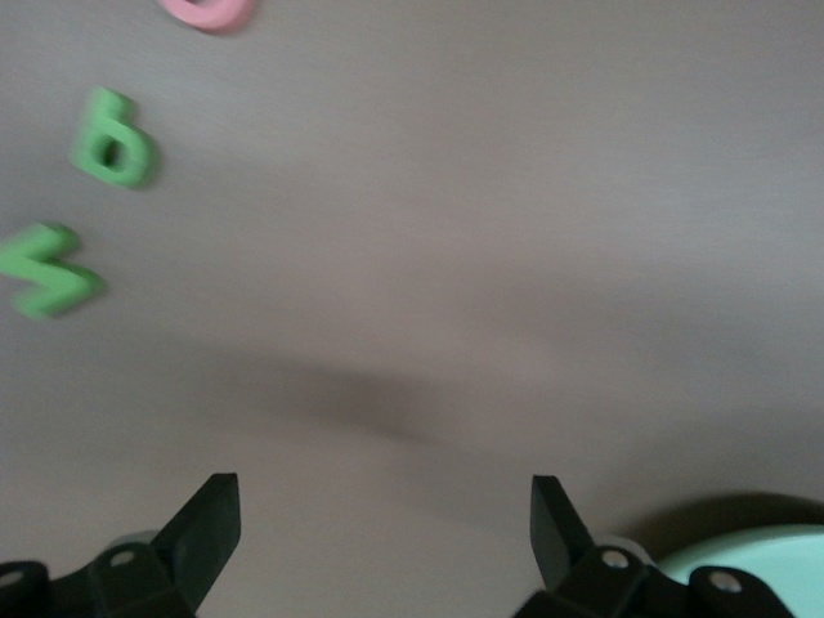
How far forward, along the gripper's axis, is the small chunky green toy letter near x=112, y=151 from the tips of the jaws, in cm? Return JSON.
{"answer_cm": 4}
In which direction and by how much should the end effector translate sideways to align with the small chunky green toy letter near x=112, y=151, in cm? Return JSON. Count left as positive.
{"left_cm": 11}
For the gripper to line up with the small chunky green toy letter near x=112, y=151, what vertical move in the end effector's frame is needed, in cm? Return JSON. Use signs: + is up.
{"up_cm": 12}
